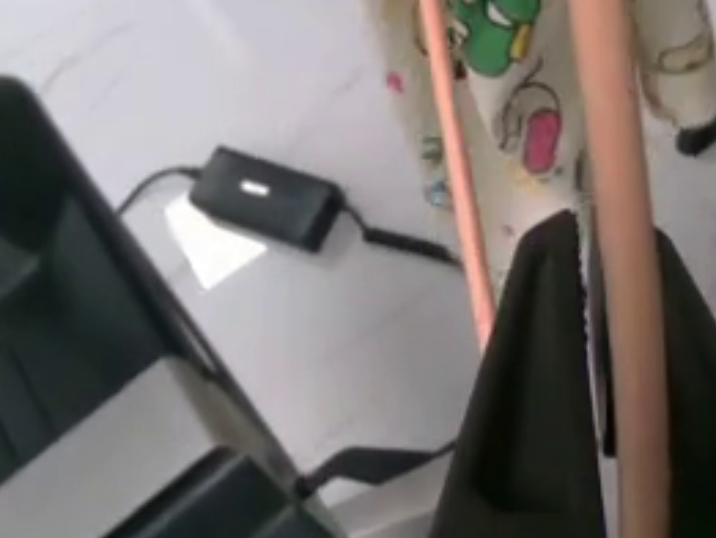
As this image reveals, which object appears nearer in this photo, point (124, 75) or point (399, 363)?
point (399, 363)

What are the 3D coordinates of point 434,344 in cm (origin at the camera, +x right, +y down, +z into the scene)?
(10.1, 9.7, 115.6)

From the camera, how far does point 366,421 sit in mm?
1143

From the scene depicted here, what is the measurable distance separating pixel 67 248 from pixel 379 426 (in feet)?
2.423

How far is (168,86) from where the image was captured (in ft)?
4.674

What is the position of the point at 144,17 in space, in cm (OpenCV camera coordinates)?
(-33.6, -40.5, 149.8)

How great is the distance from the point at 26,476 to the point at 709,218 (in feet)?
3.106

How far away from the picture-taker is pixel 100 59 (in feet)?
4.879

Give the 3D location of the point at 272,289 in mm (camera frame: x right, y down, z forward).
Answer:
(-111, 27, 1255)

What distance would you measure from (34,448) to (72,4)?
129.6cm

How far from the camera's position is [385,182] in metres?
1.267

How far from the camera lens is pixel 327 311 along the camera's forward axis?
1.218 metres

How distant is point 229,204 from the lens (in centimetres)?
128.5

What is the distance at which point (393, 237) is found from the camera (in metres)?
1.225

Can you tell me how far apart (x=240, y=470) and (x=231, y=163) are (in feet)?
3.131

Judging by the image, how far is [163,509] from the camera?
0.376 metres

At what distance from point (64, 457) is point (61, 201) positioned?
12.7cm

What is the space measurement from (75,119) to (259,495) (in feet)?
3.879

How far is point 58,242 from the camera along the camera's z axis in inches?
17.55
